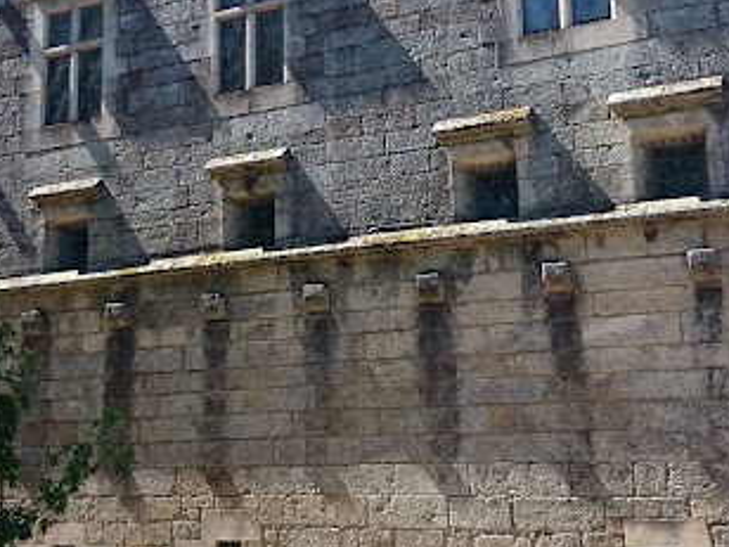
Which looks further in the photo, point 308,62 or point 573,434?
point 308,62

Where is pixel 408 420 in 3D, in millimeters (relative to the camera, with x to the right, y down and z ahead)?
(442, 1471, 11316)

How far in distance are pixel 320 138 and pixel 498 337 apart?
3.16m

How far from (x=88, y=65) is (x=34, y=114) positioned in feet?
3.37

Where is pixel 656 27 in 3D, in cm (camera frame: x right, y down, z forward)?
(288, -243, 1071)

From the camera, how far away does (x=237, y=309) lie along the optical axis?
41.0 ft

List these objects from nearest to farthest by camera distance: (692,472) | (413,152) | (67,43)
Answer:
(692,472) < (413,152) < (67,43)

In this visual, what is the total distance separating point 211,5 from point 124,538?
6387mm

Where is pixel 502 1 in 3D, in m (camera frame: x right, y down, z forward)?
(1.47, -2.90, 11.54)

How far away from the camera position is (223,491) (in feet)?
40.3

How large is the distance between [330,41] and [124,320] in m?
4.12

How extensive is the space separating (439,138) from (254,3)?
317 cm

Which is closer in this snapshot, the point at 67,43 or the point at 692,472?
the point at 692,472

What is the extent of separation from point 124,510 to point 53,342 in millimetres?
2316

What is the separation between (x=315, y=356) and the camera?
11.9m

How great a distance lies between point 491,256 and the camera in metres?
11.1

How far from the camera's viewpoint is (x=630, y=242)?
1042cm

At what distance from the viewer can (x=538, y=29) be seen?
37.4ft

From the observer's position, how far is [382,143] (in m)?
12.0

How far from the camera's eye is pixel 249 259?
12387mm

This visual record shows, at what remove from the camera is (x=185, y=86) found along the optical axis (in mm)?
13441

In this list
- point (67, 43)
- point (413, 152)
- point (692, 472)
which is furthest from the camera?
point (67, 43)
